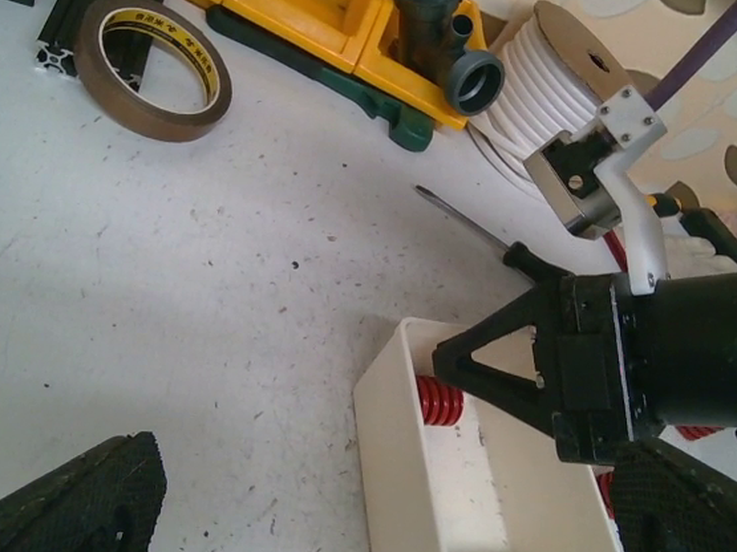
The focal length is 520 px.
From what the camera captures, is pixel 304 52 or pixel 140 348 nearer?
pixel 140 348

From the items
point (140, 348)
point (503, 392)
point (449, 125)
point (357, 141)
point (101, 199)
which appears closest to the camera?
point (503, 392)

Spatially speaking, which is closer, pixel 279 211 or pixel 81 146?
pixel 81 146

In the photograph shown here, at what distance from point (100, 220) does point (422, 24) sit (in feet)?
1.086

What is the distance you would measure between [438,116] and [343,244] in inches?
7.64

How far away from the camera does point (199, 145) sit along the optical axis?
0.370m

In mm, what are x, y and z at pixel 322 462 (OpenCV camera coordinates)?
(-25, 102, 281)

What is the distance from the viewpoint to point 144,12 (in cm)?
36.1

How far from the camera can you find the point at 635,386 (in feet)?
0.616

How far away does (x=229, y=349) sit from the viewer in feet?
0.963

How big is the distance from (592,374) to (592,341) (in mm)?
12

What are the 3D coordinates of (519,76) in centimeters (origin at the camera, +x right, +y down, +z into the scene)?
(15.1, -19.9, 51.3)

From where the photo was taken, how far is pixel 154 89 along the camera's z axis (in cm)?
37.7

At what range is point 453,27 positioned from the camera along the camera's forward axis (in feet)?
1.503

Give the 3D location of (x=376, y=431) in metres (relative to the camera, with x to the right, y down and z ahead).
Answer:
(0.004, 0.083, 0.275)

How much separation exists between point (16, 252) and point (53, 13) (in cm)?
18.0

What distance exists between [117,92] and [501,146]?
1.203 ft

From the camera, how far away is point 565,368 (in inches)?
7.59

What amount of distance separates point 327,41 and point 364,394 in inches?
12.62

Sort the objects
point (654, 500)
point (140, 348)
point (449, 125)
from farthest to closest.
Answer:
point (449, 125)
point (140, 348)
point (654, 500)

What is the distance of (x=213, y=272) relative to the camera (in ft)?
1.040

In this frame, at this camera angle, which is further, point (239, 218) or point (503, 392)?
point (239, 218)

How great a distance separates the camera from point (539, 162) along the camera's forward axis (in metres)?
0.218
